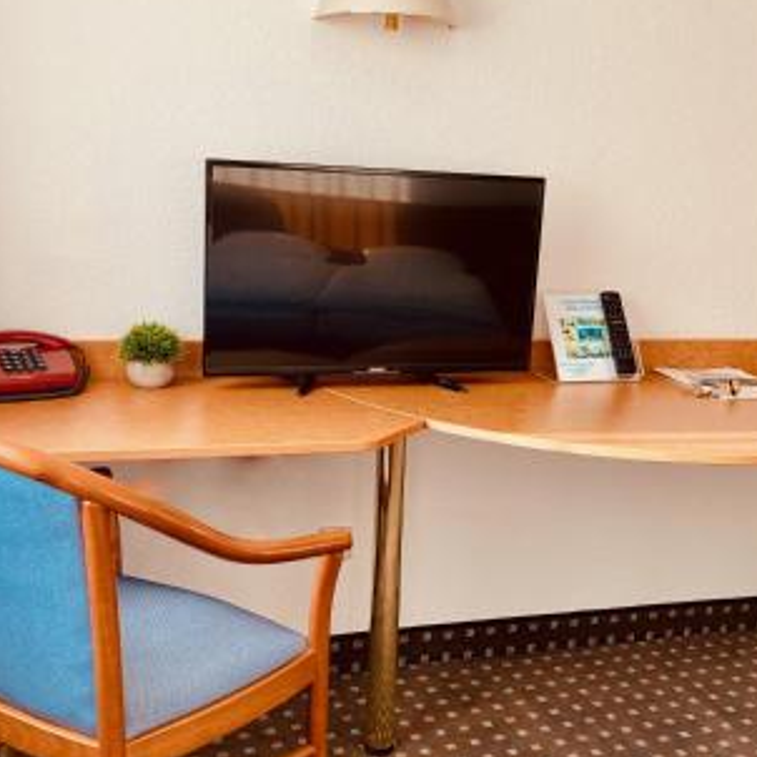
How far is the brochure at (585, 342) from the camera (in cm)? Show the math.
Edge pixels: (572, 293), (587, 382)
Actual span parallel to the image plane: about 21.3 cm
Apparent span = sqrt((587 - 572)^2 + (382 - 293)^2) = 90 px
Focal length: about 1050 px
Depth = focal length * actual span / apparent span = 1050 * 21.3 / 90 = 248.5 cm
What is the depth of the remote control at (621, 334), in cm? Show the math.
Edge pixels: (607, 290), (629, 379)
Actual span parallel to the image plane: about 21.7 cm
Apparent span = sqrt((629 - 607)^2 + (379 - 290)^2) = 92 px
Depth = focal length * actual span / apparent span = 1050 * 21.7 / 92 = 247.7 cm
